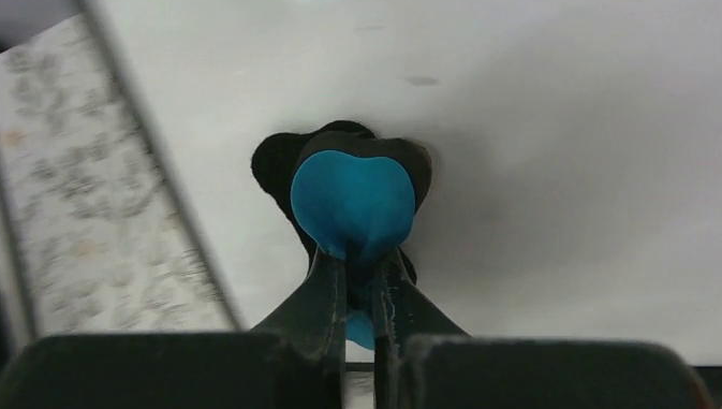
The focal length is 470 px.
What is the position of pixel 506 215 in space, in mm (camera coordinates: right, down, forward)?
(47, 3, 150)

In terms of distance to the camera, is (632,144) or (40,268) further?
(40,268)

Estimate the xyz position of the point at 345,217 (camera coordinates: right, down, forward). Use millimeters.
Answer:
(-4, 3, 117)

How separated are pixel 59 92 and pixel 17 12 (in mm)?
109

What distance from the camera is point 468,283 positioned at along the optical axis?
0.168m

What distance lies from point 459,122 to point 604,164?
4.4 cm

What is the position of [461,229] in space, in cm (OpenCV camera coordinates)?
(3.4, 0.8, 15.5)

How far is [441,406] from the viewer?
0.032 m

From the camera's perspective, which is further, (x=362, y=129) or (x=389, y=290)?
(x=362, y=129)

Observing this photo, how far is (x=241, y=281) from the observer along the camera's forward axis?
184 millimetres

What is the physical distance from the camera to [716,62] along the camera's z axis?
11.3 cm

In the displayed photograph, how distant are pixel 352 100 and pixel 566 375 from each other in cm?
11.3

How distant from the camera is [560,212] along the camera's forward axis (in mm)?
147

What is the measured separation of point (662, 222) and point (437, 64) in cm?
8.7

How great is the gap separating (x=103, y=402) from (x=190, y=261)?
0.235 metres

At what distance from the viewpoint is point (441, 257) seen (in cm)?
16.2

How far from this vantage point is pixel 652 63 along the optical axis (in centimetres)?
11.6

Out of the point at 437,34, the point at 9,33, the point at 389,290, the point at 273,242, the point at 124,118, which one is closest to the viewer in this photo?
the point at 389,290

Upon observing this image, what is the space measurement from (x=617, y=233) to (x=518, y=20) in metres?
0.077

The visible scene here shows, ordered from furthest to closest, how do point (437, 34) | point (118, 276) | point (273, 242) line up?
point (118, 276)
point (273, 242)
point (437, 34)

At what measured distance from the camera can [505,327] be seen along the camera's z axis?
0.180 metres

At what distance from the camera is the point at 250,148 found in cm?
15.0

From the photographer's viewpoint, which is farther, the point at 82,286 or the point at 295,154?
the point at 82,286
